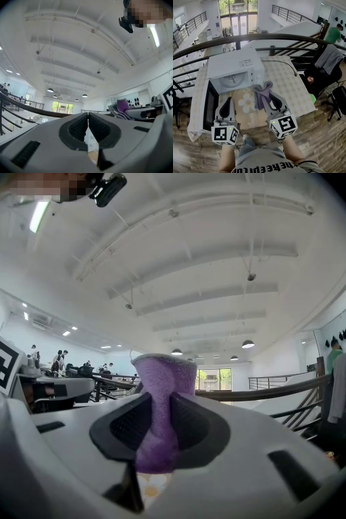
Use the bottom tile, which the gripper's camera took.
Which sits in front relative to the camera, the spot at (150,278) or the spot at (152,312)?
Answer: the spot at (150,278)
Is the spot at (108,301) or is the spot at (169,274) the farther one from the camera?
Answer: the spot at (108,301)
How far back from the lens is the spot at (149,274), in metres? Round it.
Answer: 2.4 metres
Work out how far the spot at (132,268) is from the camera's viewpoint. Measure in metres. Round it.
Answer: 2.2 metres
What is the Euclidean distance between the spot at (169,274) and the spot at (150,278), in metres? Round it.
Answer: 0.5 metres
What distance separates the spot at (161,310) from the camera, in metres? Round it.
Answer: 4.0 metres
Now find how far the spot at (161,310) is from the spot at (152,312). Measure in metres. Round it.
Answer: 0.4 metres
